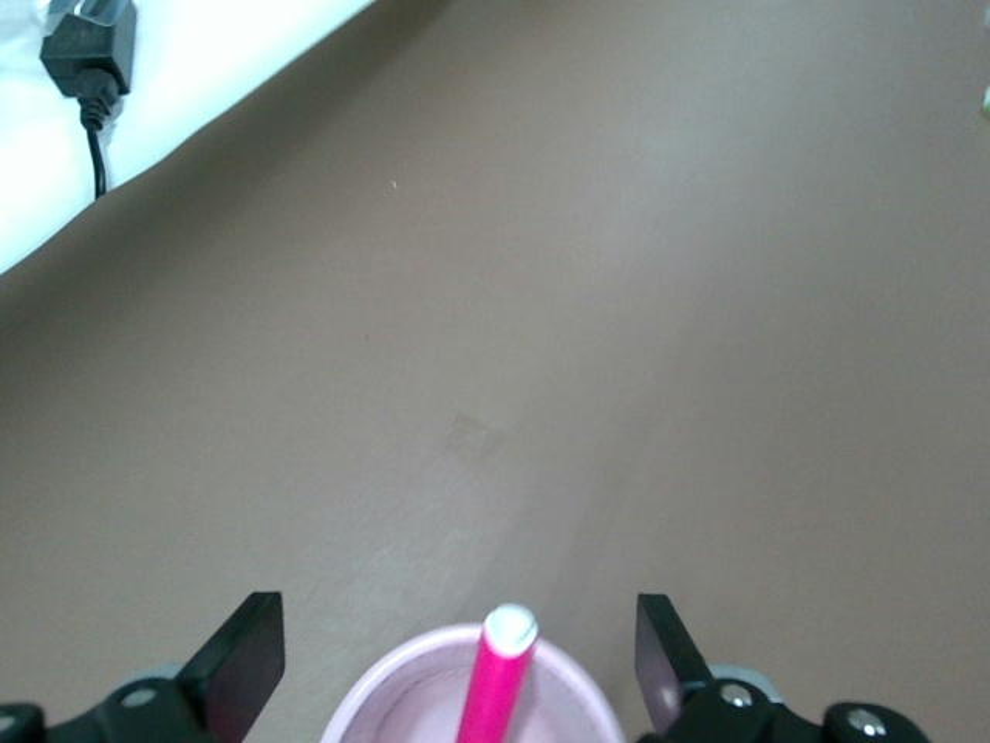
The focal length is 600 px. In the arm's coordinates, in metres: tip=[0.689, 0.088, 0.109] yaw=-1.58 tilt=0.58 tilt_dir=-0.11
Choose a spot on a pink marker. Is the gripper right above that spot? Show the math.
Pink marker: pixel (498, 688)
Going straight down, the gripper lands at: (462, 615)
Offset right in the picture ≈ 0.010 m
Offset up in the picture ≈ -0.020 m
Picture right, in the arm's axes = (cos(yaw), sin(yaw)) = (cos(-1.58), sin(-1.58)) = (-0.009, -1.000)
Picture up, in the arm's axes = (-sin(yaw), cos(yaw)) = (1.000, -0.009)
Move = offset right × picture right + offset up × picture up = 0.010 × (-0.009, -1.000) + (-0.020) × (1.000, -0.009) = (-0.020, -0.010) m
Goal = tip + move = (0.689, 0.088) + (-0.020, -0.010) = (0.669, 0.078) m
Distance to move = √((-0.020)² + (-0.010)²) = 0.022 m
Lined up (within 0.02 m)? 0.022 ≥ 0.02, so no
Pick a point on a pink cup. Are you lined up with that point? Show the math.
Pink cup: pixel (396, 695)
Going straight down, the gripper lands at: (462, 615)
Offset right in the picture ≈ -0.022 m
Offset up in the picture ≈ -0.022 m
Picture right, in the arm's axes = (cos(yaw), sin(yaw)) = (cos(-1.58), sin(-1.58)) = (-0.009, -1.000)
Picture up, in the arm's axes = (-sin(yaw), cos(yaw)) = (1.000, -0.009)
Move = offset right × picture right + offset up × picture up = -0.022 × (-0.009, -1.000) + (-0.022) × (1.000, -0.009) = (-0.022, 0.022) m
Goal = tip + move = (0.689, 0.088) + (-0.022, 0.022) = (0.667, 0.110) m
Distance to move = √((-0.022)² + 0.022²) = 0.031 m
Lined up (within 0.02 m)? 0.031 ≥ 0.02, so no
